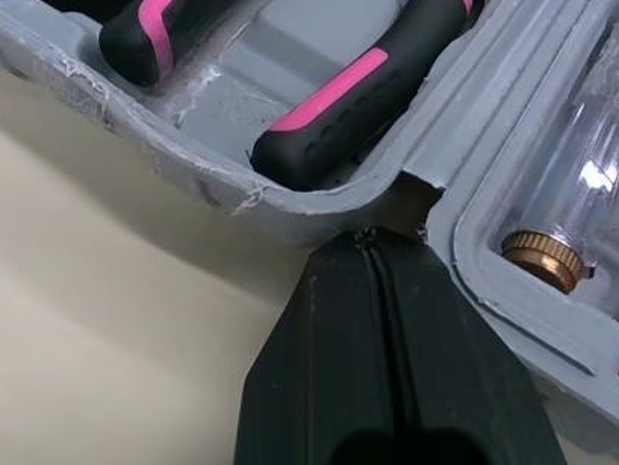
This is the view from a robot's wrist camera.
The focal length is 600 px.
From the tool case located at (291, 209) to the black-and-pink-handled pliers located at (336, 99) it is 0.9 inches.
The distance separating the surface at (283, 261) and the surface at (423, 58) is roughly 1.8 inches.
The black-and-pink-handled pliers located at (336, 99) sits 3.9 inches from the camera.
